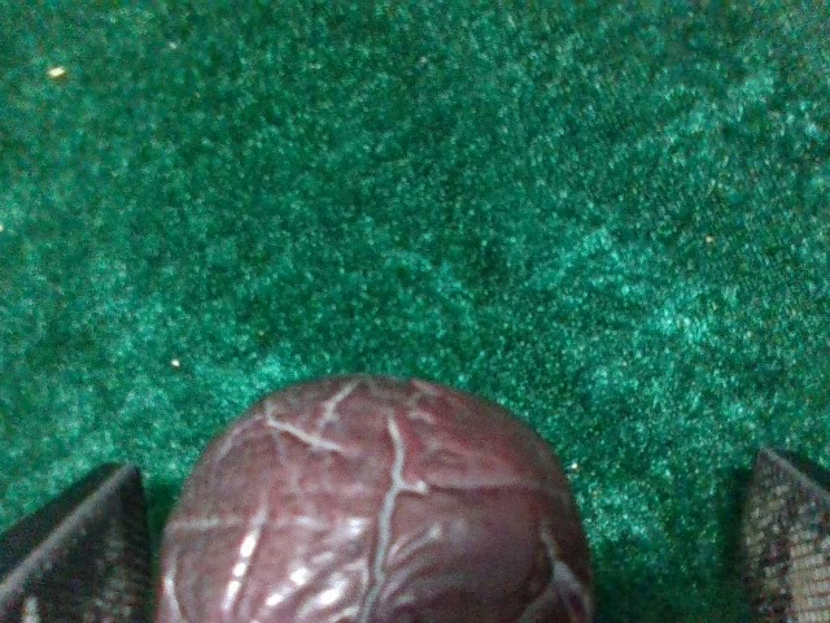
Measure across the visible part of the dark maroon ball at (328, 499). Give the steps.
True size ≈ 4.7 cm
Edges: (180, 499), (573, 499)
Apparent size = 573 − 180 = 393 px
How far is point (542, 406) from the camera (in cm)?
13.0
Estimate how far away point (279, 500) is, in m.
0.08
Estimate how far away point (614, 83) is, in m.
0.12
